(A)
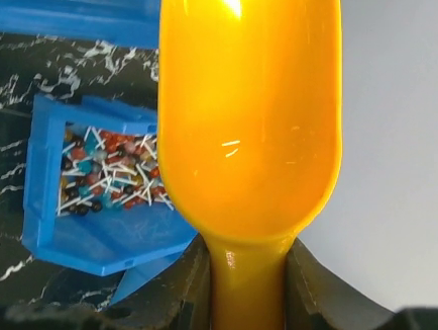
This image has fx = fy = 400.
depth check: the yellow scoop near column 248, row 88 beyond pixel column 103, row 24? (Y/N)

N

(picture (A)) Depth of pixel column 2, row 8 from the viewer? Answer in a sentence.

Judging by eye, pixel column 2, row 8 is 0.217 m from the camera.

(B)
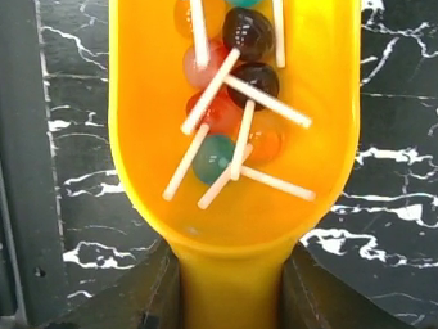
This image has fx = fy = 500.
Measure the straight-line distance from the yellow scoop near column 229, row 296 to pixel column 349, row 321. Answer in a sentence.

Going straight from the yellow scoop near column 229, row 296 to pixel column 349, row 321 covers 0.039 m.

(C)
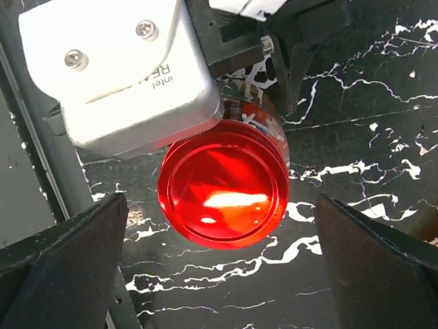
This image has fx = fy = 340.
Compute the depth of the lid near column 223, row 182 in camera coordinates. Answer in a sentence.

The distance between the lens and the lid near column 223, row 182 is 0.154 m.

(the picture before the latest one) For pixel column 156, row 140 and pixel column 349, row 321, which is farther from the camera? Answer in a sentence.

Between pixel column 156, row 140 and pixel column 349, row 321, the one lying at greater depth is pixel column 156, row 140.

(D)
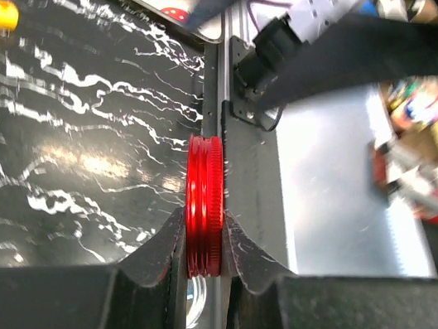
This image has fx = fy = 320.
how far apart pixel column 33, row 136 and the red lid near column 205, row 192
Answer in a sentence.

The direct distance between pixel column 33, row 136 and the red lid near column 205, row 192 works out to 0.299 m.

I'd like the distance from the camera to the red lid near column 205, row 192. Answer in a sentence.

The red lid near column 205, row 192 sits 0.125 m from the camera.

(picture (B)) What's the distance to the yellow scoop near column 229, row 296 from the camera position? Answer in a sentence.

Looking through the camera, the yellow scoop near column 229, row 296 is about 0.111 m away.

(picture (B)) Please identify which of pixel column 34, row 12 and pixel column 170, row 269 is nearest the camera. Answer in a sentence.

Depth-wise, of pixel column 34, row 12 and pixel column 170, row 269, the nearer is pixel column 170, row 269.

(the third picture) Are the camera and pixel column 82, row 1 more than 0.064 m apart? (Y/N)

Y

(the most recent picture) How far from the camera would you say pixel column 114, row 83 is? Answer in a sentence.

The z-distance from the camera to pixel column 114, row 83 is 0.439 m.

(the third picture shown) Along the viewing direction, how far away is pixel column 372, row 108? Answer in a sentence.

From the lens, pixel column 372, row 108 is about 0.273 m away.

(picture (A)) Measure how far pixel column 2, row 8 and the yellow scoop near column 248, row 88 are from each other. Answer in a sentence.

Measured in 3D, the distance from pixel column 2, row 8 to the yellow scoop near column 248, row 88 is 0.168 m.

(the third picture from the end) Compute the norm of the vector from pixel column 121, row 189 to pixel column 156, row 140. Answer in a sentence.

Taking depth into account, pixel column 121, row 189 and pixel column 156, row 140 are 0.233 m apart.

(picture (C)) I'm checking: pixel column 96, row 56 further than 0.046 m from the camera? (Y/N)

Y

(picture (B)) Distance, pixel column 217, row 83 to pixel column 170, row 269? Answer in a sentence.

The vector from pixel column 217, row 83 to pixel column 170, row 269 has a length of 0.050 m.

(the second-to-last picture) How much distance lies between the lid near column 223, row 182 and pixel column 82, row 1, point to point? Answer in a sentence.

The lid near column 223, row 182 and pixel column 82, row 1 sit about 0.091 m from each other.

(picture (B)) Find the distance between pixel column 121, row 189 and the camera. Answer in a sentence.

Pixel column 121, row 189 appears at a camera distance of 0.351 m.

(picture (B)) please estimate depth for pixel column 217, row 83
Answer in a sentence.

Pixel column 217, row 83 has a depth from the camera of 0.130 m.

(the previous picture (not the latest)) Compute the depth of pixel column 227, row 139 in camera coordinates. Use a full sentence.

The distance between the camera and pixel column 227, row 139 comes out to 0.152 m.

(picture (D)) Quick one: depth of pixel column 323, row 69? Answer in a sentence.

From where the picture was taken, pixel column 323, row 69 is about 0.162 m away.

